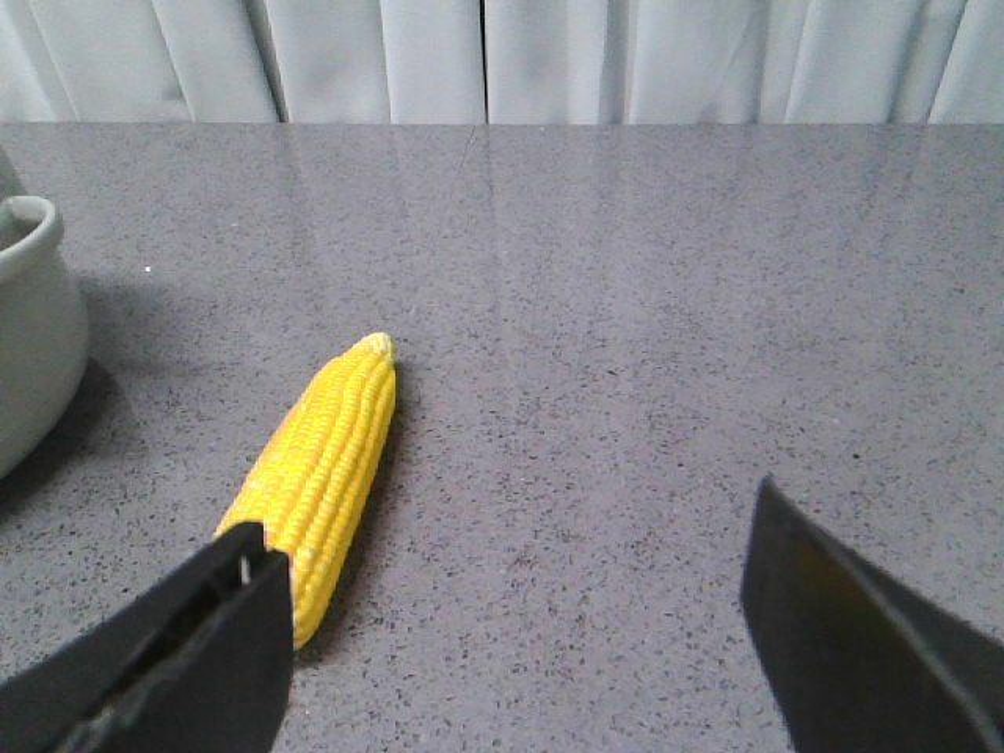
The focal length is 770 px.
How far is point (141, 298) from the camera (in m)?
0.505
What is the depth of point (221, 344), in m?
0.462
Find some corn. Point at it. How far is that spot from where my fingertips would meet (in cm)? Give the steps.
Where the fingertips would meet: pixel (517, 570), depth: about 11.7 cm
Corn: pixel (308, 485), depth: about 30.9 cm
Ahead = object depth - fingertip depth = 30.9 - 11.7 = 19.2 cm
Right of the fingertips: about -7.8 cm
Down from the fingertips: about 1.9 cm
Straight-line distance = sqrt(ahead^2 + right^2 + down^2) = sqrt(19.2^2 + (-7.8)^2 + 1.9^2) = 20.8 cm
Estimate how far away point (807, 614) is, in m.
0.094
